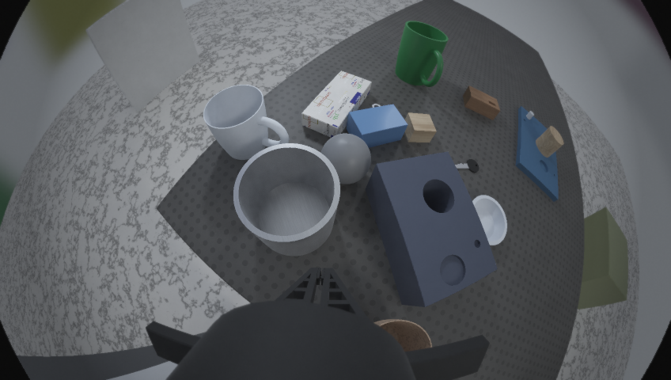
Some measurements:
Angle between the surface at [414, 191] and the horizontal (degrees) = 0
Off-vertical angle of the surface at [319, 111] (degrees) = 90
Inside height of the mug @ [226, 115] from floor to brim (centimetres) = 6.5
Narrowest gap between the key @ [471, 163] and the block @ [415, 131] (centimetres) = 5.0
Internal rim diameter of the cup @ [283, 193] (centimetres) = 8.0
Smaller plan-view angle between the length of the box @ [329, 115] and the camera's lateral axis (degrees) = 63
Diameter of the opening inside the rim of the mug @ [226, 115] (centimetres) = 7.1
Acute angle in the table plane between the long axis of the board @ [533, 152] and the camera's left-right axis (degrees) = 55
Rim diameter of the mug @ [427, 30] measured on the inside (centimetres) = 7.0
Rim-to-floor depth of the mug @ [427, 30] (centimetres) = 9.8
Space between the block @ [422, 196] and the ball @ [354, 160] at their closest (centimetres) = 0.7
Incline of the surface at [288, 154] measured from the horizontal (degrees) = 90
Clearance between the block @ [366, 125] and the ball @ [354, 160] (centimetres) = 1.0
